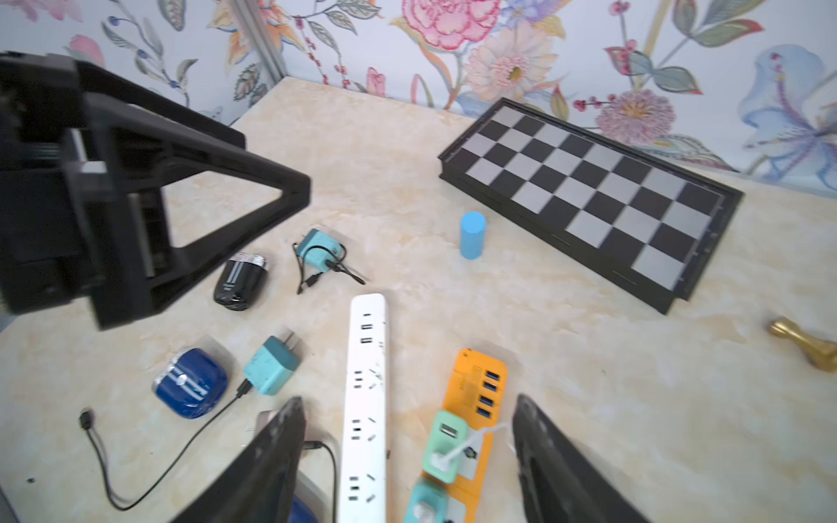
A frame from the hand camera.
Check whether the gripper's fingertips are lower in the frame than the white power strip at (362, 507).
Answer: No.
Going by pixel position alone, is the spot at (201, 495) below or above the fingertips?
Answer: In the picture, the spot at (201, 495) is below the fingertips.
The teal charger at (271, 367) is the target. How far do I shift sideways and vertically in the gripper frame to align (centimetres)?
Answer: To line the gripper up with the teal charger at (271, 367) in its own frame, it should move 14.9 cm to the left and 15.7 cm down.
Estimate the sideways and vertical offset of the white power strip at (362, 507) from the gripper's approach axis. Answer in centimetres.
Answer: The sideways and vertical offset from the gripper's axis to the white power strip at (362, 507) is 4.0 cm to the left and 20.2 cm down.
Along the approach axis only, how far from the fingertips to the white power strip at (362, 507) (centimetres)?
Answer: 6.7 cm ahead.
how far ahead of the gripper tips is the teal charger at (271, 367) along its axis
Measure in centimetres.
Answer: Roughly 16.6 cm ahead of the tips.
